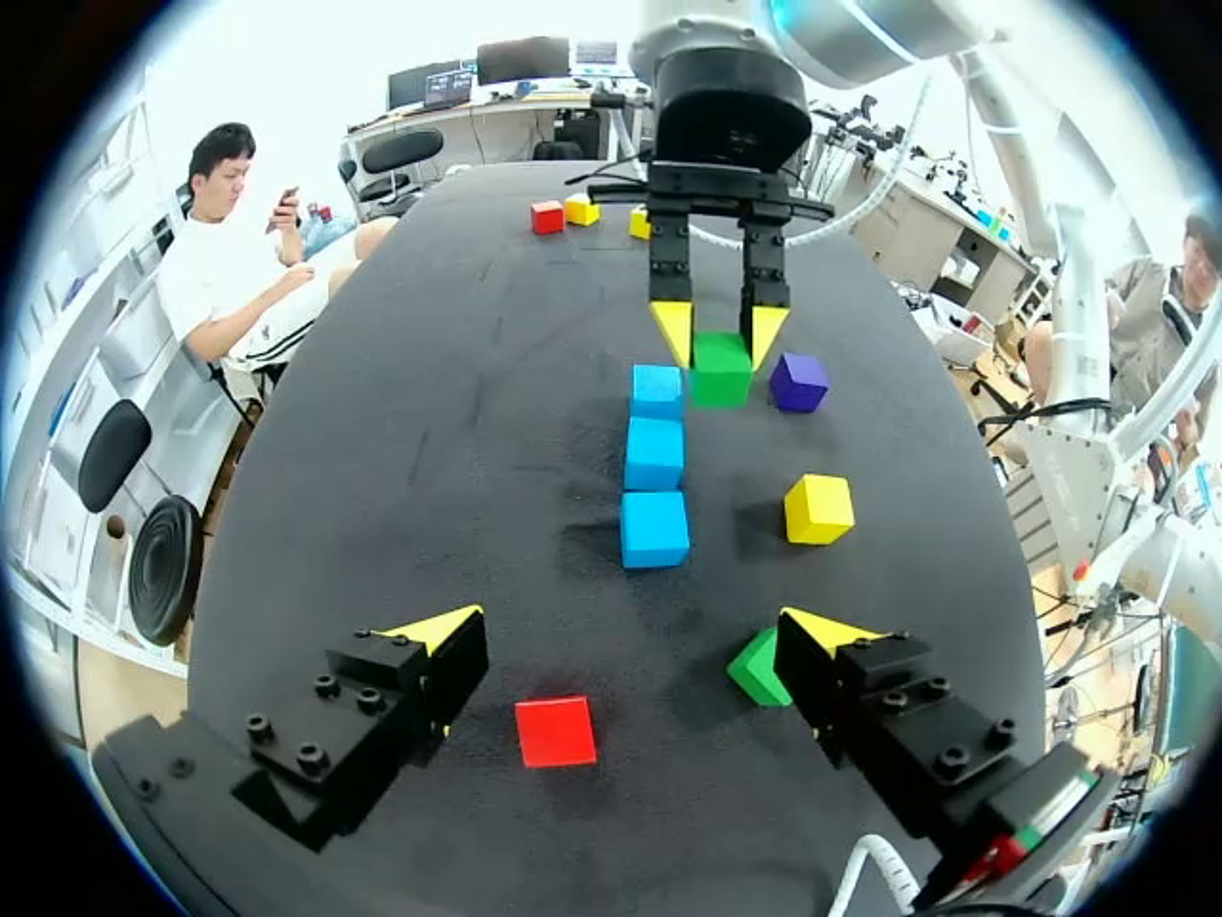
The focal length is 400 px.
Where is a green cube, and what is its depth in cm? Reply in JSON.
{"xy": [722, 362], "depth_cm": 19.7}
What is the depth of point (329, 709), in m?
0.047
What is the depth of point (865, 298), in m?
0.390
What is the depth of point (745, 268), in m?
0.195
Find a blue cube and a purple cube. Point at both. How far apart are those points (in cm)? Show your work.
Blue cube: pixel (652, 520), depth: about 19.4 cm
Purple cube: pixel (799, 383), depth: about 25.4 cm
Gap across the image: about 13.4 cm
Depth gap = 25.4 - 19.4 = 6.0 cm
Distance = sqrt(gap across the image^2 + depth gap^2) = sqrt(13.4^2 + 6.0^2) = 14.7 cm
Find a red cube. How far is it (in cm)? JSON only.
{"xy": [554, 726], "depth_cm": 14.0}
